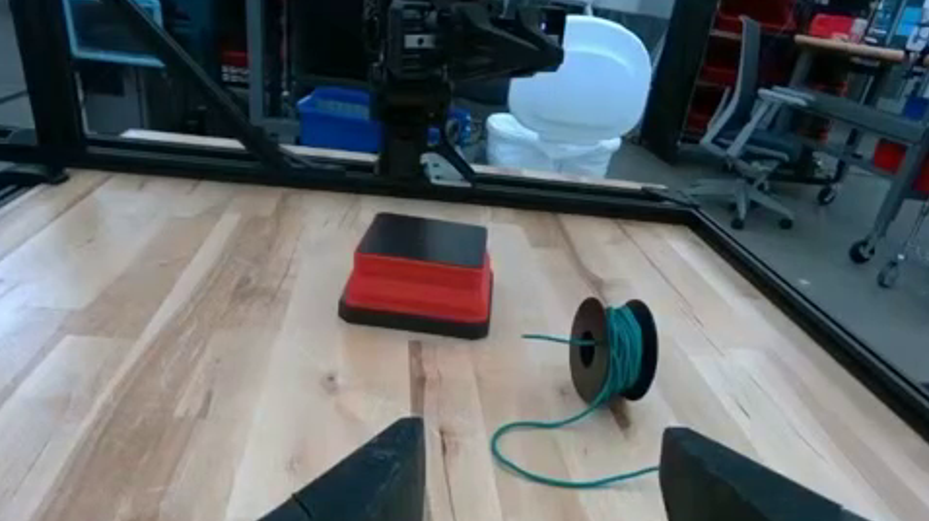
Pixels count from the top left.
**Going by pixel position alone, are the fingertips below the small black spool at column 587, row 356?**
Yes.

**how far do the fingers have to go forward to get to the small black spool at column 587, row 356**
About 295 mm.

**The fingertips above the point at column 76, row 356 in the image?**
No.

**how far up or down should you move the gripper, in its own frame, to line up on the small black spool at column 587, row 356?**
Down: 102 mm.

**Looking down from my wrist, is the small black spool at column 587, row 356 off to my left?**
No.

